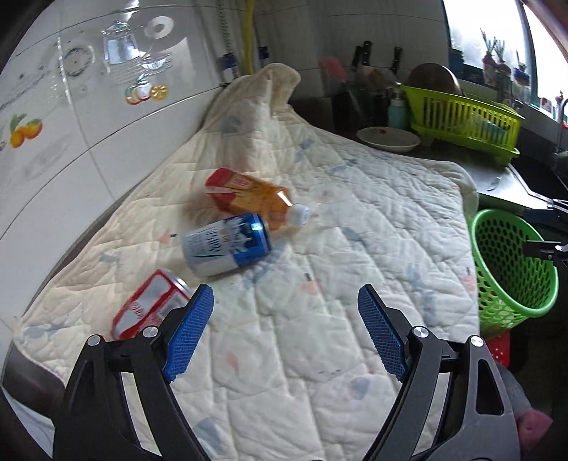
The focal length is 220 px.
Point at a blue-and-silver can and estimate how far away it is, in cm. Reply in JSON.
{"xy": [224, 245], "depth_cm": 25.4}
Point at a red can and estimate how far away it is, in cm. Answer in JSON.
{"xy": [149, 305], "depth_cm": 19.0}
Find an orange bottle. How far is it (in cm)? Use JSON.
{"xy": [252, 199], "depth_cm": 31.1}
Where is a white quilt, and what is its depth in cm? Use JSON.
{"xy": [320, 248], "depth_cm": 29.3}
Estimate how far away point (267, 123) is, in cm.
42.3
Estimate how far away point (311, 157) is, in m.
0.478
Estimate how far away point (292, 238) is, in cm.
31.7
